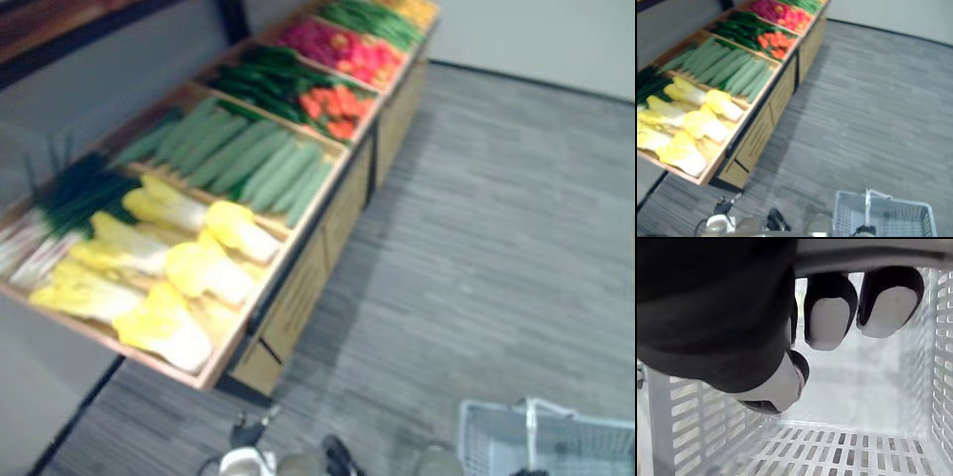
Query: depth of the point at (772, 394)
(Unit: inches) No need to be exact.
Result: around 4 inches
Query: Depth reading at the point at (686, 369) in inches? No need to be exact.
Result: around 3 inches
Query: Range to the point at (655, 295) in inches? No need to be exact.
Result: around 2 inches
